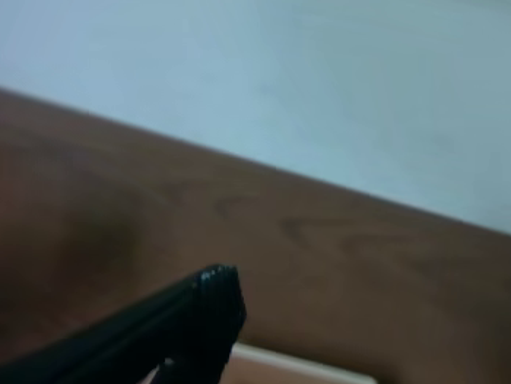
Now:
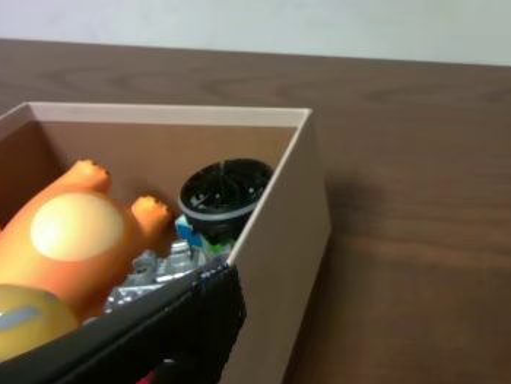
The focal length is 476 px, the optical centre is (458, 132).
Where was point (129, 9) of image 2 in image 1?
[233, 133]
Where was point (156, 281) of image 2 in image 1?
out of view
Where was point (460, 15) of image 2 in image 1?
[503, 202]
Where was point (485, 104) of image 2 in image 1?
[508, 295]
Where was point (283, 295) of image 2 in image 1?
out of view
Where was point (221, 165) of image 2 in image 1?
out of view
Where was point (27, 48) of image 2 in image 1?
[149, 145]
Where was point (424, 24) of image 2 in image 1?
[471, 200]
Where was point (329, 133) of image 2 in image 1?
[381, 311]
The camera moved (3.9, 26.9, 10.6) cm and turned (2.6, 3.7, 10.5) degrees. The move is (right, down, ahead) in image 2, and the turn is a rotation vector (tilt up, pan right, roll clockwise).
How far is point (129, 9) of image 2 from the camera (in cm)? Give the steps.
Match in image 1: (233, 133)
Lens distortion: small
Corrected for the turn = (233, 133) rotated by (-2.6, -3.7, -10.5) degrees = (200, 200)
Shift in y = 200 - 9 = 191 px
Pixels from centre = 200 - 132 = 68 px
Depth = (focal length × move down - pixels from centre × move ahead) / shift = (476 × 26.9 - 68 × 10.6) / 191 = (12804.4 - 720.8) / 191 = 12083.6 / 191 = 63.3 cm
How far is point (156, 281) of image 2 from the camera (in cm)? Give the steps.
Match in image 1: out of view, so can't triangulate
Estimated depth ≈ 23.6 cm
